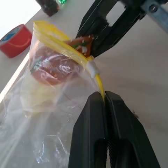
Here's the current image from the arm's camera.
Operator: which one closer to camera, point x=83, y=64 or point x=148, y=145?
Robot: point x=148, y=145
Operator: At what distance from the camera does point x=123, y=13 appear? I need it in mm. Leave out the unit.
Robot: 128
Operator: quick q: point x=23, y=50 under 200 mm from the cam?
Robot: Nope.
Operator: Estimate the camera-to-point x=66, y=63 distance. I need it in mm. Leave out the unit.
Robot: 135
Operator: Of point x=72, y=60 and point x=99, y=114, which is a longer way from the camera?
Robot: point x=72, y=60
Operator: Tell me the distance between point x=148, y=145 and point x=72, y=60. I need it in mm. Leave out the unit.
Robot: 100
